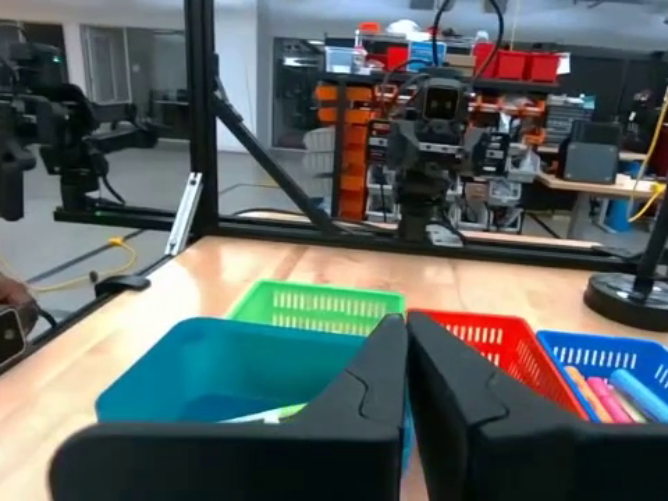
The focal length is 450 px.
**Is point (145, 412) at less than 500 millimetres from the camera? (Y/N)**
Y

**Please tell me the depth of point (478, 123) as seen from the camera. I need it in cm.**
Somewhere near 217.0 centimetres.

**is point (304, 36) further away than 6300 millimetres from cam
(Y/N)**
N

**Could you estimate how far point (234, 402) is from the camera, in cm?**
The depth is 36.8 centimetres.

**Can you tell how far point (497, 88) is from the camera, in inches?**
It's roughly 82.9 inches from the lens.

